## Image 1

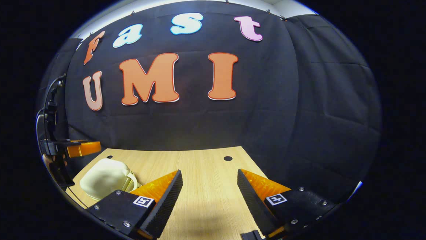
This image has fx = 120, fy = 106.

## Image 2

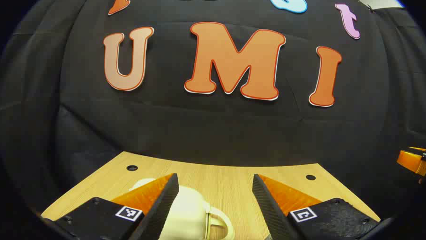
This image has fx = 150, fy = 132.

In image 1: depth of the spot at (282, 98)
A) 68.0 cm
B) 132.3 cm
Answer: A
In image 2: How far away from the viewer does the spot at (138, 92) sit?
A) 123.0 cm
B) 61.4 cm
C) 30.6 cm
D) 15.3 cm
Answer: B
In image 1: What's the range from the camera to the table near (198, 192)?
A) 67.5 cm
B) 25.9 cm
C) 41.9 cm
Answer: C
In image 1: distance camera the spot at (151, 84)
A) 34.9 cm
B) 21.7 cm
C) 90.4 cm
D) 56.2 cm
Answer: D
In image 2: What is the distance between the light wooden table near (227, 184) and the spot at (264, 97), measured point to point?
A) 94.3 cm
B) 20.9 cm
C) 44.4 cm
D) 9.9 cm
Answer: C
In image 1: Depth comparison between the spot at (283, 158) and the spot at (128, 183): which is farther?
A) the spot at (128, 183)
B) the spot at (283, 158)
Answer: B
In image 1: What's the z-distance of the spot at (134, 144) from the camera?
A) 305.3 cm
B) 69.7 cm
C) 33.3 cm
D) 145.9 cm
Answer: B
